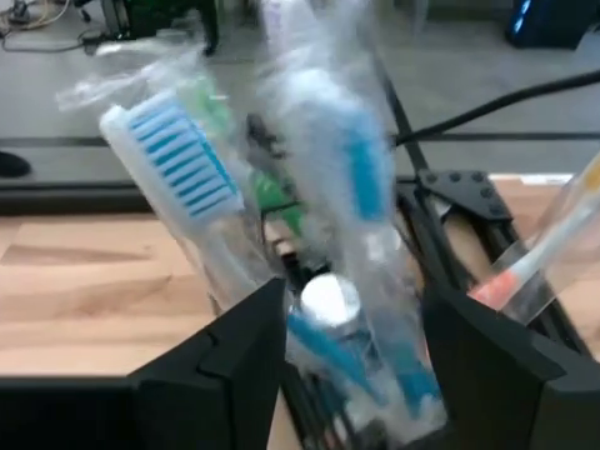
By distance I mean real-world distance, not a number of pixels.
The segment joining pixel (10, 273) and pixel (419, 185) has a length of 306 mm.
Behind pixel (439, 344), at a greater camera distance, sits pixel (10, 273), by 193 mm.
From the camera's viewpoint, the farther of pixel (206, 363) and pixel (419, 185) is pixel (419, 185).
